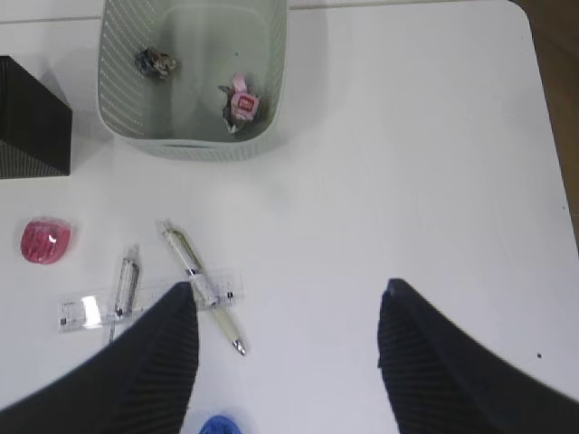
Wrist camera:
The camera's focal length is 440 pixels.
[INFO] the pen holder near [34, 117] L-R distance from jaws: left 21 cm
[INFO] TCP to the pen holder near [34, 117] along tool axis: 28 cm
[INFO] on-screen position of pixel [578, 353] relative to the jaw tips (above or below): below
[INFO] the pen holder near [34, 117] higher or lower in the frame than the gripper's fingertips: higher
